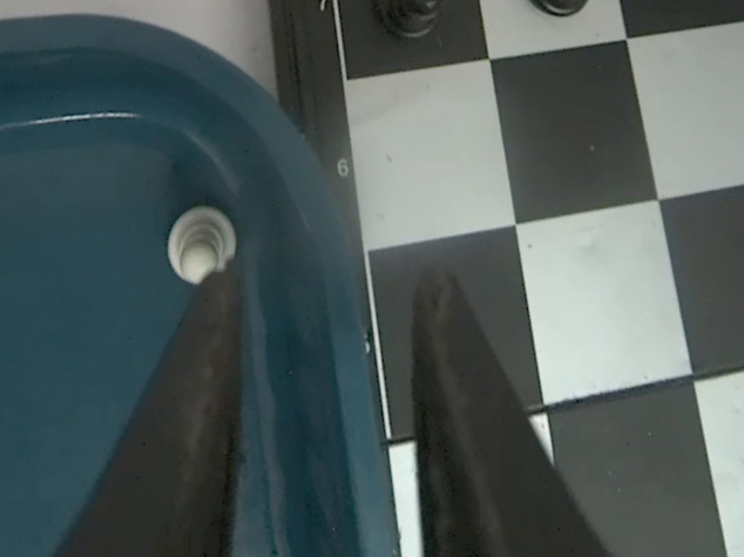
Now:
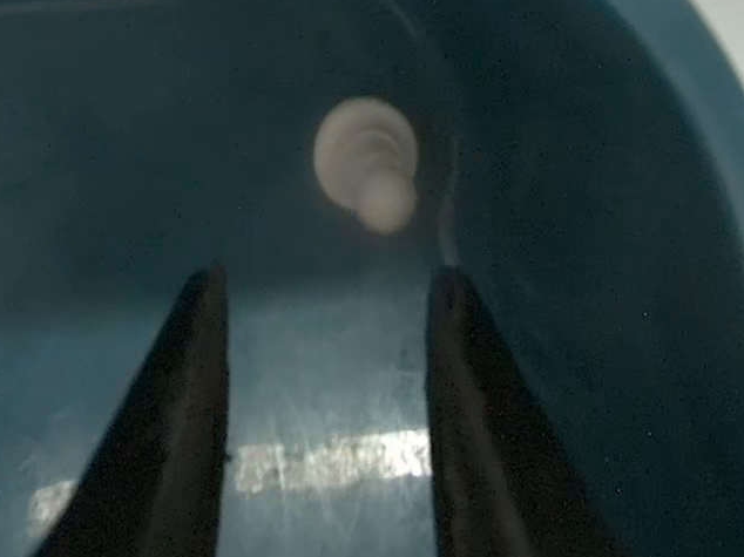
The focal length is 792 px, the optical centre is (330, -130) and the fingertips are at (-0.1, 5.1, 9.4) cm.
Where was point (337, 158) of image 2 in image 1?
[181, 245]
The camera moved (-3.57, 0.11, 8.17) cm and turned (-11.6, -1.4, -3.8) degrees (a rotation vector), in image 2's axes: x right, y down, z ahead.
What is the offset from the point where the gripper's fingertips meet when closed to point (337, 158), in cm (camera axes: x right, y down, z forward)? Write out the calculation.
Match in image 1: (181, 245)
Lens distortion: small
With the camera's turn undone = (181, 245) rotated by (11.6, 1.4, 3.8) degrees = (193, 54)
Parallax in x = 193 − 337 = -144 px
Pixels from centre = 193 − 330 = -137 px
Depth = (focal length × move right − pixels from centre × move ahead) ÷ parallax = (792 × (-3.57) − (-137) × 8.17) ÷ (-144) = (-2827.44 − (-1119.29)) ÷ (-144) = -1708.15 ÷ (-144) = 11.9 cm
Right of the camera ≈ 0.1 cm
Down from the camera ≈ 4.0 cm
From the fingertips = (right, down, depth) − fingertips = (0.1, 4.0, 11.9) − (-0.1, 5.1, 9.4) = (0.2, -1.1, 2.5) cm
Would closing now pinch that exact spot? no
